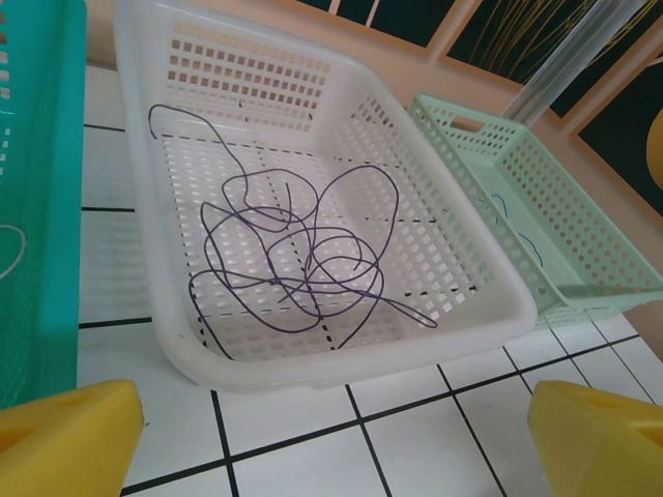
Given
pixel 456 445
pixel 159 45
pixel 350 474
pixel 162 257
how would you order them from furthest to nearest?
pixel 159 45 → pixel 456 445 → pixel 350 474 → pixel 162 257

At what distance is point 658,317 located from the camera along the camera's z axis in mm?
594

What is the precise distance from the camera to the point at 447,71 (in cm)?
64.1

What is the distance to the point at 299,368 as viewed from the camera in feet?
0.596

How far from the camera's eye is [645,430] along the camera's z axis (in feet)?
0.225

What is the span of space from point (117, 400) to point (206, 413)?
185 millimetres

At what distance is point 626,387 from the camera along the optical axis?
472 millimetres

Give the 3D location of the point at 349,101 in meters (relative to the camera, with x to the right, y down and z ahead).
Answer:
(0.023, -0.169, 0.464)

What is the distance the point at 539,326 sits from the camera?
442 mm

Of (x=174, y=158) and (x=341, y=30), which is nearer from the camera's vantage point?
(x=174, y=158)

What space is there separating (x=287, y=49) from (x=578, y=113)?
54.5 centimetres

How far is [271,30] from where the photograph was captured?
0.401 meters

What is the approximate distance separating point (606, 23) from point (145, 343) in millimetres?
788

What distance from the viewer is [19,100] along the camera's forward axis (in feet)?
1.052

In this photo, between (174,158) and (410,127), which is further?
(410,127)

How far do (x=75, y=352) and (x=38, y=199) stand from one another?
11.2 centimetres

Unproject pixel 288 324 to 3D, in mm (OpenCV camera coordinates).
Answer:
(-32, 57, 317)
